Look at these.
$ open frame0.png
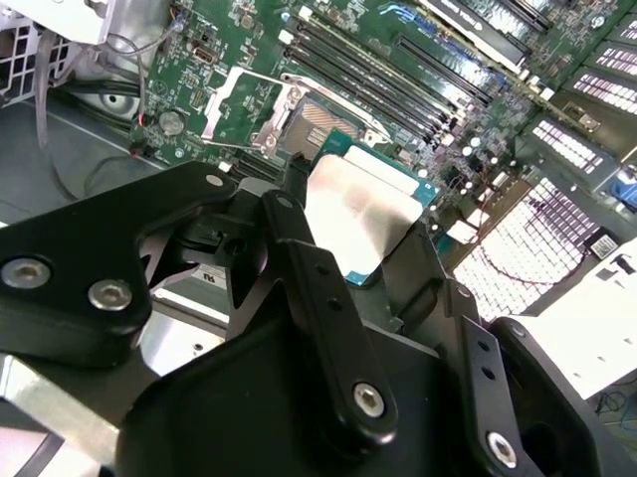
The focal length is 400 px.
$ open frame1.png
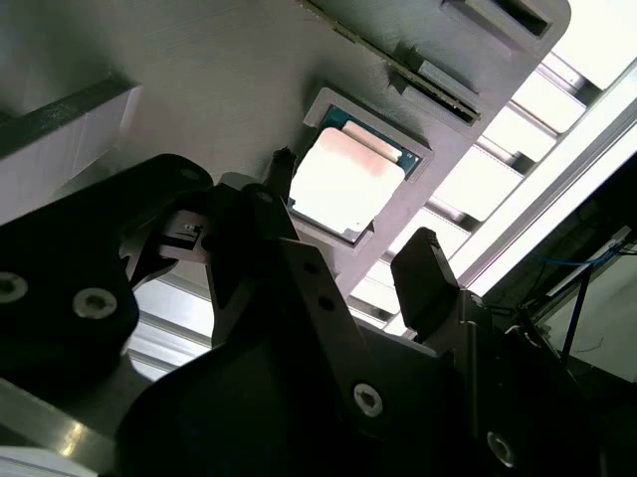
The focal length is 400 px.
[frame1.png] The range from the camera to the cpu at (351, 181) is 17.6 centimetres.
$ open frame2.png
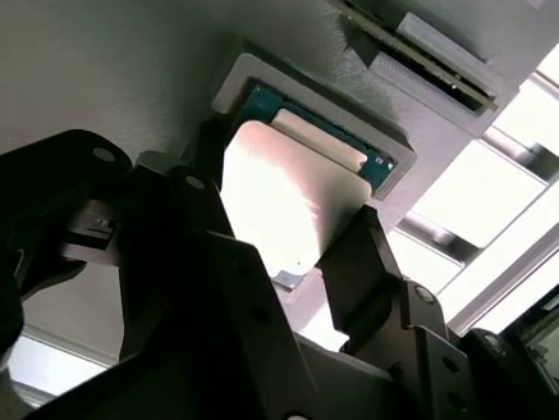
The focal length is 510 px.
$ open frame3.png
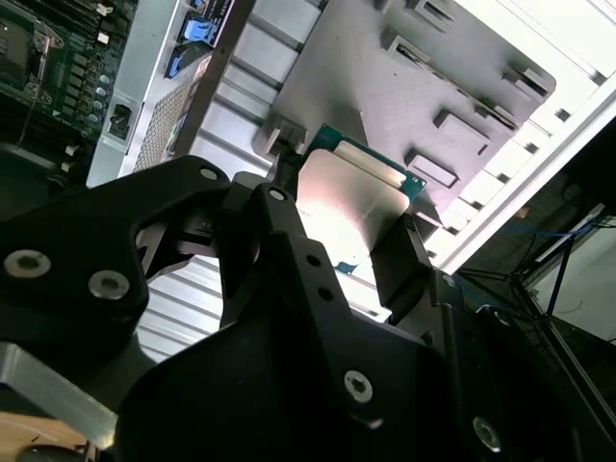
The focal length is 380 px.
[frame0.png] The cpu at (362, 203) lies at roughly 15.0 centimetres from the camera.
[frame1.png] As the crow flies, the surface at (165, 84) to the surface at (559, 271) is 128.4 centimetres.
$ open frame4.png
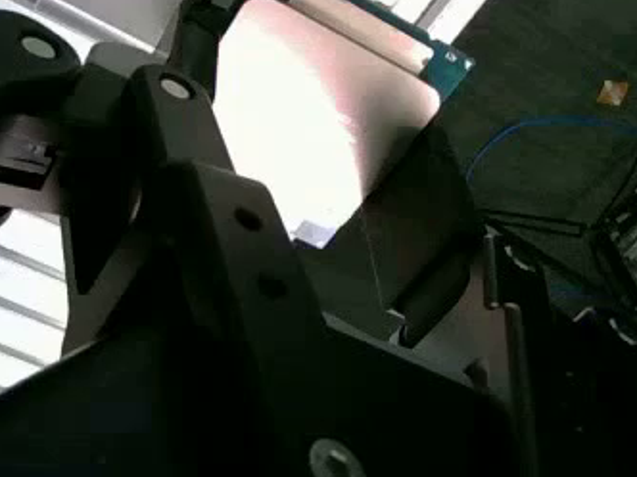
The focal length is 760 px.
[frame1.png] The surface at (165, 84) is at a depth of 16.8 centimetres.
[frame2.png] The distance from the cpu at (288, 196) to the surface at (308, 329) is 7.5 centimetres.
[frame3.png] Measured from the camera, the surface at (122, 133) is 21.2 centimetres away.
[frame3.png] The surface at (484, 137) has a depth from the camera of 36.5 centimetres.
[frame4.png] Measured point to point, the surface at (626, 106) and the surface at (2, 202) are 139.0 centimetres apart.
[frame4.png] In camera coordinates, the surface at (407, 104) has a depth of 15.2 centimetres.
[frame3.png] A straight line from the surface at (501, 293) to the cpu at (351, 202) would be 158.5 centimetres long.
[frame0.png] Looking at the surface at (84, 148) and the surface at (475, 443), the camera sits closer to the surface at (475, 443).
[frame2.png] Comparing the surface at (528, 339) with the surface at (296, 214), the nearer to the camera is the surface at (296, 214).
